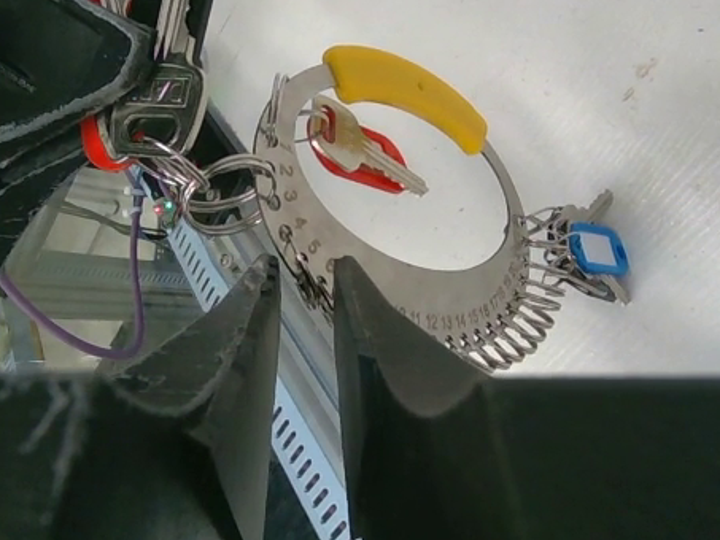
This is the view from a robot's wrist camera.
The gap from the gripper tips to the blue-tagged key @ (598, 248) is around 7.1 inches.
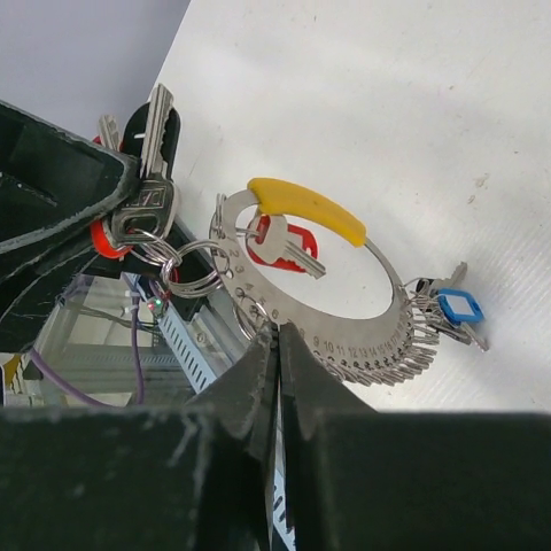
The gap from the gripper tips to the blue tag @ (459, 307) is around 6.8 inches.
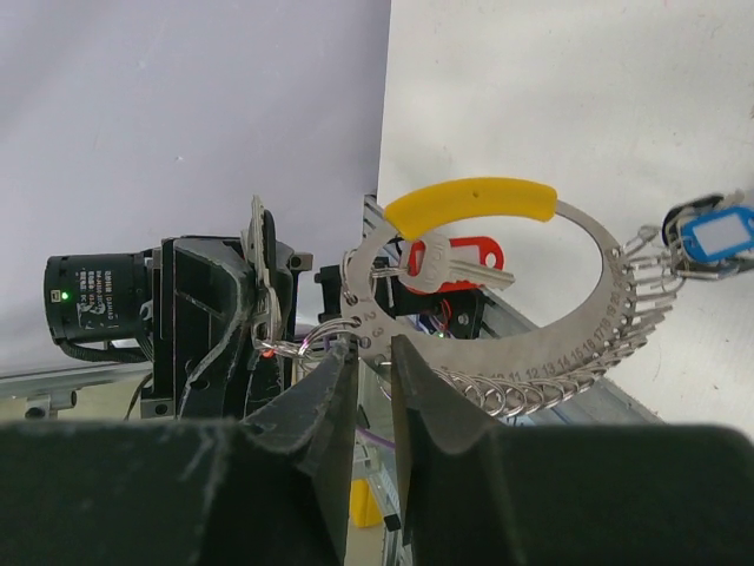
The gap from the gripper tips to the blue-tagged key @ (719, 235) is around 7.5 inches.
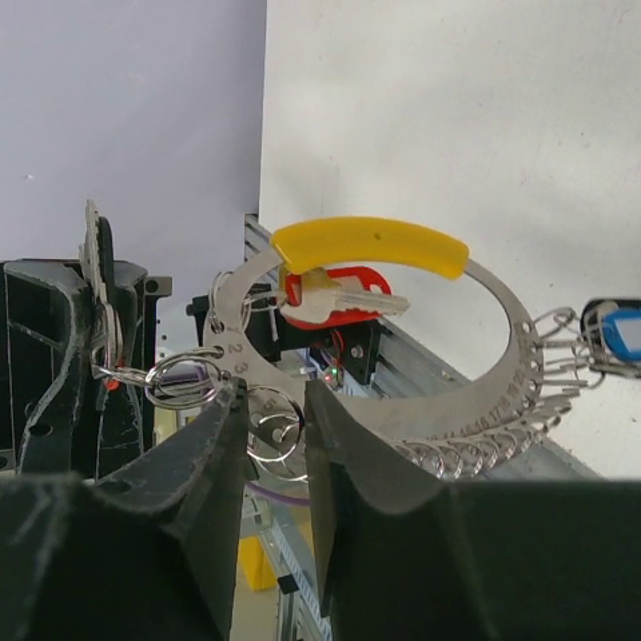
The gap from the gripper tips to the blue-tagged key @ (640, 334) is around 6.5 inches.
